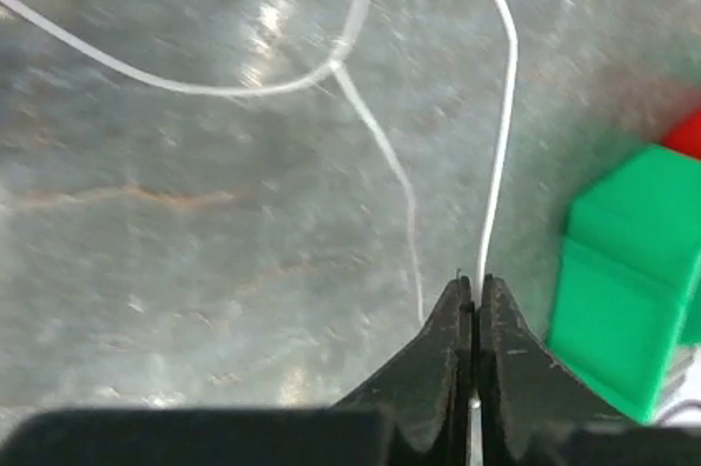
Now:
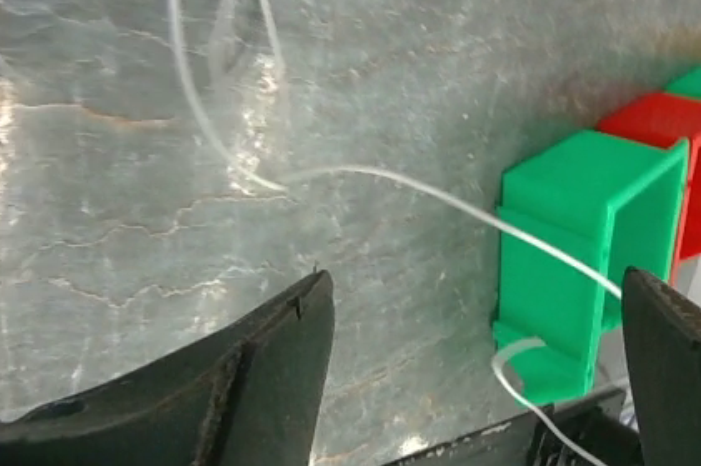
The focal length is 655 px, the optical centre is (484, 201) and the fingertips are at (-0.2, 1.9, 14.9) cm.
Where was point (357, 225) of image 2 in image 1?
[425, 276]
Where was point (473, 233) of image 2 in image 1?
[535, 266]
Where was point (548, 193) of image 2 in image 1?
[619, 227]
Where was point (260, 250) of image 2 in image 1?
[324, 318]
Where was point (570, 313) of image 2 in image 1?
[632, 358]
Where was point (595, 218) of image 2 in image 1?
[677, 265]
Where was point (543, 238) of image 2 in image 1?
[611, 276]
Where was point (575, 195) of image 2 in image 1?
[648, 231]
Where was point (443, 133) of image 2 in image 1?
[520, 166]
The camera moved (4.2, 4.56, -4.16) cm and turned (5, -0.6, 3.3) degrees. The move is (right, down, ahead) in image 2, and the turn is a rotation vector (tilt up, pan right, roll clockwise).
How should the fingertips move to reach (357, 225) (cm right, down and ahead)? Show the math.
Same point in image 1: (425, 276)
Lens distortion: small
Corrected for the turn = (425, 276) rotated by (-5, 0.6, -3.3) degrees = (437, 338)
Parallax in y = 338 - 225 = 113 px
Pixels from centre = 338 - 201 = 137 px
Depth = (focal length * move down - pixels from centre * move ahead) / parallax = (655 * 4.56 - 137 * (-4.16)) / 113 = (2986.8 - (-569.92)) / 113 = 3556.72 / 113 = 31.5 cm
Right of the camera = (x - centre x) * depth / focal length = (357 - 484) * 31.5 / 655 = -6.1 cm
Down from the camera = (y - centre y) * depth / focal length = (225 - 201) * 31.5 / 655 = 1.2 cm
From the fingertips = (right, down, depth) - fingertips = (-6.1, 1.2, 31.5) - (-0.2, 1.9, 14.9) = (-5.9, -0.7, 16.6) cm
If I closed now, would that point be between the fingertips? no
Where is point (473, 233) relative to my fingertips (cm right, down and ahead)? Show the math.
Same point in image 1: (535, 266)
Lens distortion: small
Corrected for the turn = (535, 266) rotated by (-5, 0.6, -3.3) degrees = (548, 321)
Parallax in y = 321 - 233 = 88 px
Pixels from centre = 321 - 201 = 120 px
Depth = (focal length * move down - pixels from centre * move ahead) / parallax = (655 * 4.56 - 120 * (-4.16)) / 88 = (2986.8 - (-499.2)) / 88 = 3486 / 88 = 39.6 cm
Right of the camera = (x - centre x) * depth / focal length = (473 - 484) * 39.6 / 655 = -0.7 cm
Down from the camera = (y - centre y) * depth / focal length = (233 - 201) * 39.6 / 655 = 1.9 cm
From the fingertips = (right, down, depth) - fingertips = (-0.7, 1.9, 39.6) - (-0.2, 1.9, 14.9) = (-0.5, 0.0, 24.7) cm
If I closed now, would that point be between the fingertips? no
